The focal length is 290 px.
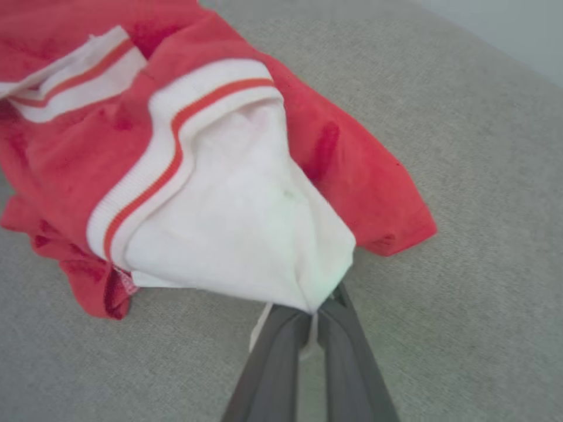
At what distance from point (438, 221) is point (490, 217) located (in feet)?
0.119

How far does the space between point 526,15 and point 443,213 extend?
0.331 meters

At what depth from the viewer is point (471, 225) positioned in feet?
0.567

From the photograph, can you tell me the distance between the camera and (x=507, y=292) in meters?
0.160

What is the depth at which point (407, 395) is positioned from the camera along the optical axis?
14.8 cm

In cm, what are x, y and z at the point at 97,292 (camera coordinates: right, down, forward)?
(-10.0, 4.5, 16.7)

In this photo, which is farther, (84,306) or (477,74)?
(477,74)

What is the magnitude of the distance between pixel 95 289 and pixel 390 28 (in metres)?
0.286

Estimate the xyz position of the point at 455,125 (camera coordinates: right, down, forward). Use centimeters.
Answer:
(12.5, -6.1, 19.8)

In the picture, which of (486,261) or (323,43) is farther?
(323,43)

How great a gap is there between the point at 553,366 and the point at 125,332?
0.800ft

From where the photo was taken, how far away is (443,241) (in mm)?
170

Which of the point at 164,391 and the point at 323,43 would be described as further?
the point at 323,43

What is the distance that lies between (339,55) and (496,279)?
0.628 ft

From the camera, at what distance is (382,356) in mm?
154

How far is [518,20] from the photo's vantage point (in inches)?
12.29

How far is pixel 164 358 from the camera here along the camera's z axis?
163 millimetres

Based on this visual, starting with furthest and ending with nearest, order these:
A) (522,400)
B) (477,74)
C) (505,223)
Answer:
(477,74) → (505,223) → (522,400)

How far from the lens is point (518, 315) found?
15.6 cm

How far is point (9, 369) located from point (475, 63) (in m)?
0.385

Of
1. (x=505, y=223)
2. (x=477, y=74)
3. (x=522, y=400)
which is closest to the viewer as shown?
(x=522, y=400)

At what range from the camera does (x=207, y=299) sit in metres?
0.169

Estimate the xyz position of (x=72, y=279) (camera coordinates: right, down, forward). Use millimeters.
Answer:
(-116, 38, 170)
